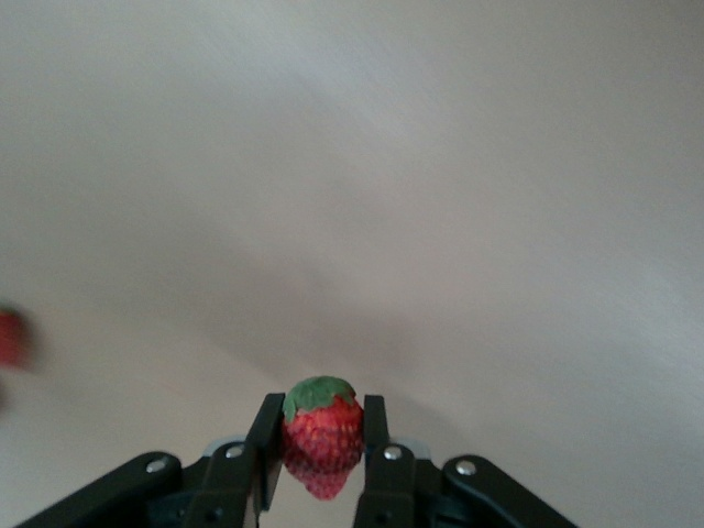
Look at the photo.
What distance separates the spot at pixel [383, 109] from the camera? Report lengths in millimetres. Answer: approximately 182 mm
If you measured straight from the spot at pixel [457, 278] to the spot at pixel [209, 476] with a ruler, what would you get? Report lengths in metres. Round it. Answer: approximately 0.12 m
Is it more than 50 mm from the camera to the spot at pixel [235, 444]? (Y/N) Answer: Y
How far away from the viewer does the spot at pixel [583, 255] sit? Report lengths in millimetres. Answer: approximately 175 mm
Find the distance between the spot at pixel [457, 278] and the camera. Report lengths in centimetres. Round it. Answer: approximately 19 cm
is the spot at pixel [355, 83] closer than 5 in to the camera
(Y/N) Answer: N
